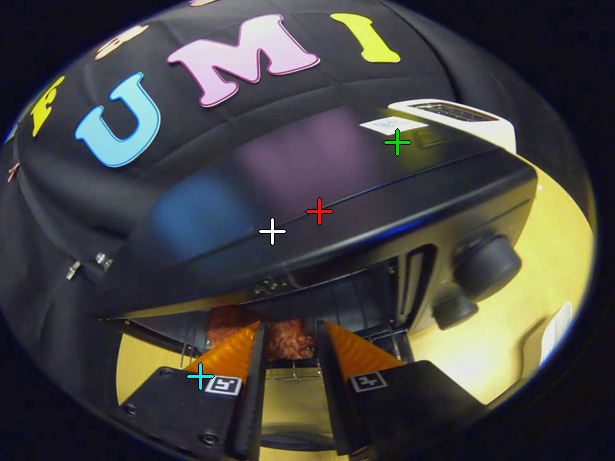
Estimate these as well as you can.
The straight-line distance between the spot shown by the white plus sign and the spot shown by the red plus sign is 0.8 in.
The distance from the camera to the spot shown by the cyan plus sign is 2.3 in.
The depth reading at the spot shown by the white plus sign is 3.0 in.
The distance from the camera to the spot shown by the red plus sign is 2.9 in.
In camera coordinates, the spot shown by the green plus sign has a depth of 3.5 in.
